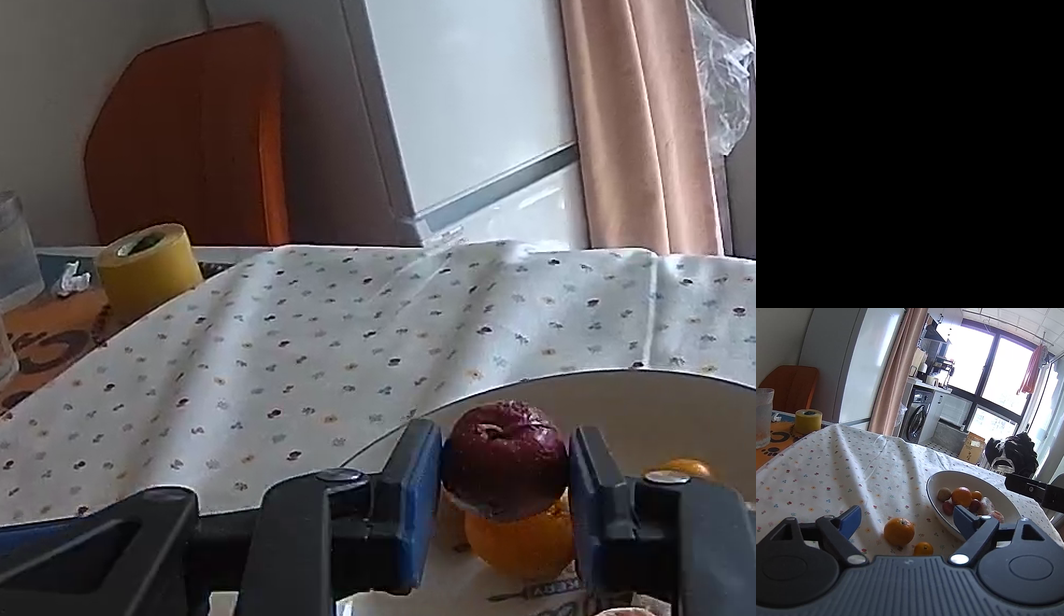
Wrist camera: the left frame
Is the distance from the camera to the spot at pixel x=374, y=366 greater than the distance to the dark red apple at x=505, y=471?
yes
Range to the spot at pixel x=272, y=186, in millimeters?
Somewhere near 1113 millimeters.
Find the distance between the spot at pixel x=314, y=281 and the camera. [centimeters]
The spot at pixel x=314, y=281 sits about 58.1 centimeters away.
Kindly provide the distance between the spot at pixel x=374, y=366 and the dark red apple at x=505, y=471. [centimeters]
Close to 32.6 centimeters.
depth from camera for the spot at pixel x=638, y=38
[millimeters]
That's 1155 millimeters.
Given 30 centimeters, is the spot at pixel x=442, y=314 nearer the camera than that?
no
